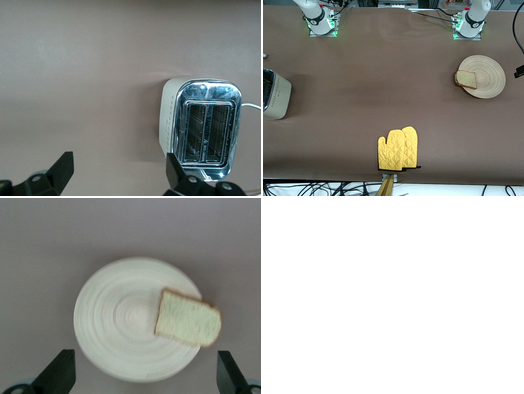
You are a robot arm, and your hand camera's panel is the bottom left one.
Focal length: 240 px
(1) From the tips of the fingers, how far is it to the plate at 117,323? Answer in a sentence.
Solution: The plate at 117,323 sits 16.8 inches from the gripper's fingertips.
